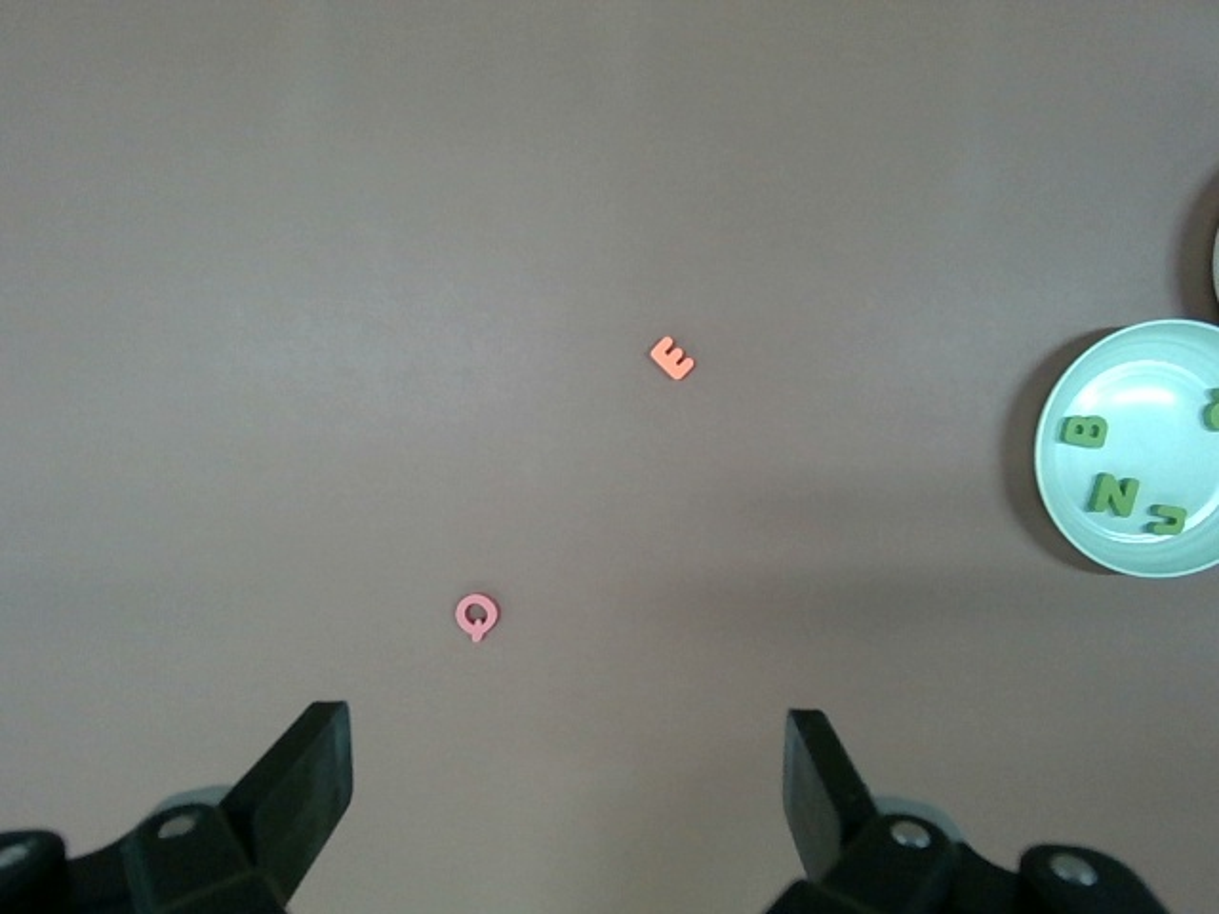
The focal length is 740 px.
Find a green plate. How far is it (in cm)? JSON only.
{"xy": [1128, 429], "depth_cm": 58.0}
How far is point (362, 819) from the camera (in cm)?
61.3
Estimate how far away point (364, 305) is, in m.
0.582
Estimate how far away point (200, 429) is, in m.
0.590
